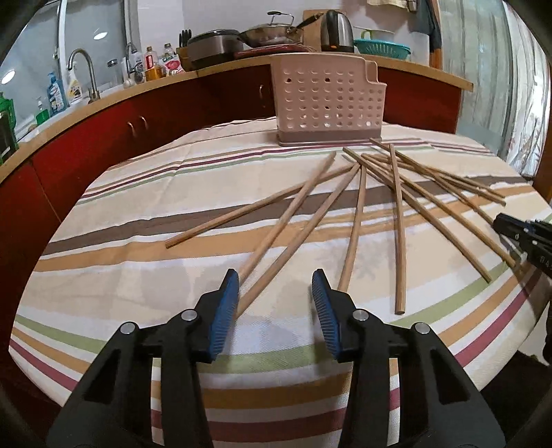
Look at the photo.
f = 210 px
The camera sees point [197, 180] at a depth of 25.7 cm.
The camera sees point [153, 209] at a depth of 21.8 cm.
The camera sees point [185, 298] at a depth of 13.3 cm.
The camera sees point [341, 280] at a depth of 13.5 cm.
